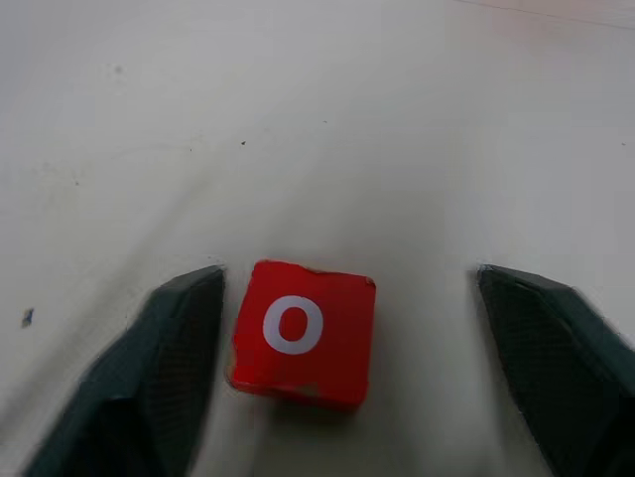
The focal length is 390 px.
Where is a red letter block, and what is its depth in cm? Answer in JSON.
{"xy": [303, 333], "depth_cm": 8.6}
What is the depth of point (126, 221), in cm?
11.5
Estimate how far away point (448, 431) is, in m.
0.085
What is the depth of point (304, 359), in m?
0.083
